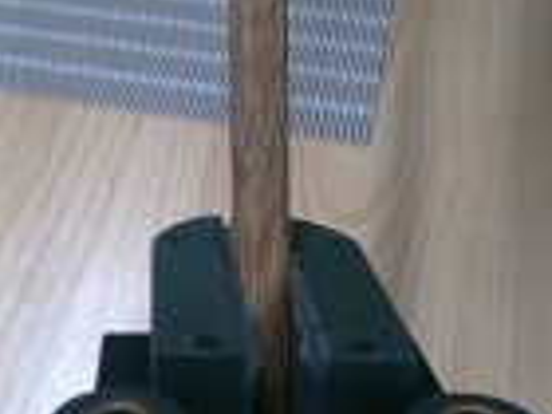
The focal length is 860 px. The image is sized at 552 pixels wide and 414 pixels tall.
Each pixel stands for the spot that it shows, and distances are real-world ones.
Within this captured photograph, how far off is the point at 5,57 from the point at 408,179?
0.115m

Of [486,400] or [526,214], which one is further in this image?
[526,214]

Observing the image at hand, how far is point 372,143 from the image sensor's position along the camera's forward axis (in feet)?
0.727

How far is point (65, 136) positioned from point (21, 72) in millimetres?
28

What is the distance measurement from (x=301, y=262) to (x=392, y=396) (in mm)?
23

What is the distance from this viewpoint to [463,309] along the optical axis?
7.49 inches

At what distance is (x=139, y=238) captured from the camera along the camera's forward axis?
0.649ft

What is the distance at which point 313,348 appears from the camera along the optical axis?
0.083 meters

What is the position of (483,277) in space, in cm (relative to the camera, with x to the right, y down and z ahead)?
(4.6, 1.6, 19.6)

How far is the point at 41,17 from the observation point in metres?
0.248

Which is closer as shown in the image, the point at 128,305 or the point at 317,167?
the point at 128,305

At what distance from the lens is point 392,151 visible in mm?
220

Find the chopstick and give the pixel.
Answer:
[258, 84]

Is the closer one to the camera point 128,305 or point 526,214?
point 128,305

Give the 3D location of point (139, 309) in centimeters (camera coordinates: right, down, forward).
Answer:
(-3.0, 2.3, 18.5)

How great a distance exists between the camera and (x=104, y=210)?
0.203 meters

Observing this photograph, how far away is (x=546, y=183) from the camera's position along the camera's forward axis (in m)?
0.215

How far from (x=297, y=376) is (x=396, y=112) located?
152 mm
